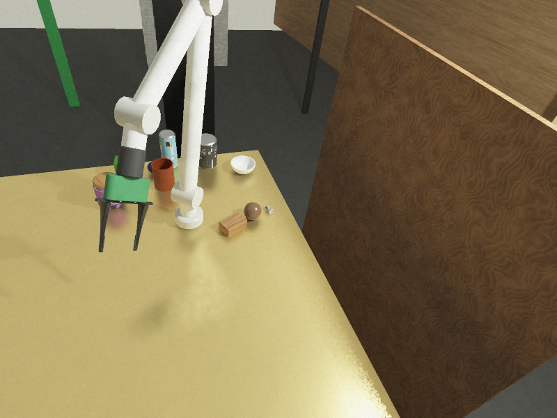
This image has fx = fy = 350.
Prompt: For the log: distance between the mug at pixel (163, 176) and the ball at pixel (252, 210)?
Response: 31.2 cm

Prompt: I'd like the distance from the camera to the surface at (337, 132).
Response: 139.7 cm

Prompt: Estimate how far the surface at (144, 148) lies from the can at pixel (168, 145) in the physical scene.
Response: 44.3 cm

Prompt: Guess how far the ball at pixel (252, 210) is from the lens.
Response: 109.1 cm

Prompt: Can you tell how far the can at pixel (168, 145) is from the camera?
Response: 119.6 cm

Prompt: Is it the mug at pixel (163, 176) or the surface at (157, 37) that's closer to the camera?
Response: The mug at pixel (163, 176)

